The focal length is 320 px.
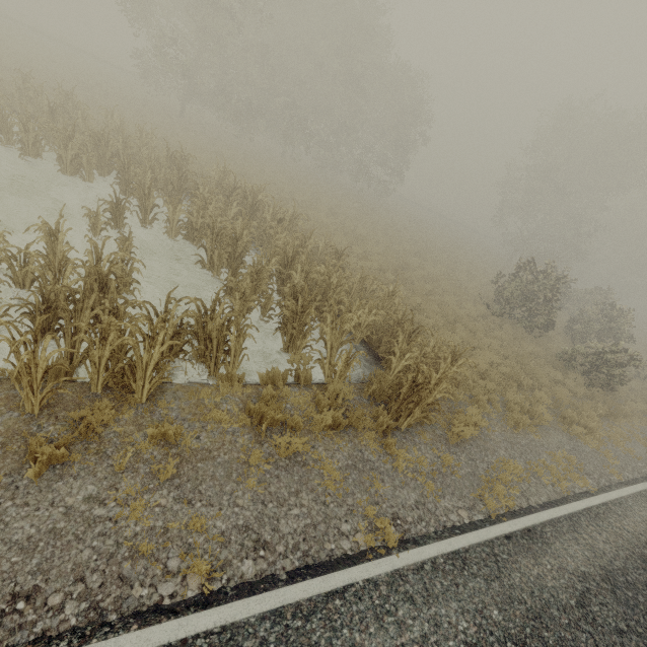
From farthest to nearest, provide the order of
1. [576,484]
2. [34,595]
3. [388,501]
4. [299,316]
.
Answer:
[576,484], [299,316], [388,501], [34,595]

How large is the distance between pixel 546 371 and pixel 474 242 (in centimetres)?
3453

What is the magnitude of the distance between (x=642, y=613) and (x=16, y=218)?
646 inches

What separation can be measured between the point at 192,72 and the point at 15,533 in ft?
104

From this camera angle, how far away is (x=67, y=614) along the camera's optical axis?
10.1ft

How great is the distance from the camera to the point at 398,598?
4.22 m

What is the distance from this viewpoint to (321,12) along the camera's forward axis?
2658 cm

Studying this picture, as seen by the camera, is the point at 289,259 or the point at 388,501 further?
the point at 289,259

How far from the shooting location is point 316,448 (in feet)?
19.2

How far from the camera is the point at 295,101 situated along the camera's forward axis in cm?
2616

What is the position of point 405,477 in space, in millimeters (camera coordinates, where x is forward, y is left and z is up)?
(6169, -1549, -2920)

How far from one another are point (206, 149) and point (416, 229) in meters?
20.5

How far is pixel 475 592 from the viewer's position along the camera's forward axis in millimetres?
4688

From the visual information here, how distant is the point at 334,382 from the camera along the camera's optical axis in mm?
6801

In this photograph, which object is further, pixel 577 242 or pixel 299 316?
pixel 577 242

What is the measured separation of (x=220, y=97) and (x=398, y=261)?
19.6m

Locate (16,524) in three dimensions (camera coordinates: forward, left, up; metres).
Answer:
(3.45, 3.27, -2.14)

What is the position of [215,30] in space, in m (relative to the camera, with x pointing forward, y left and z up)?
(20.12, 6.71, 18.14)

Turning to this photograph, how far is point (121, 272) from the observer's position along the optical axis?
7.23m

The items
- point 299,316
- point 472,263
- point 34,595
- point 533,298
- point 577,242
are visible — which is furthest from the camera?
point 577,242
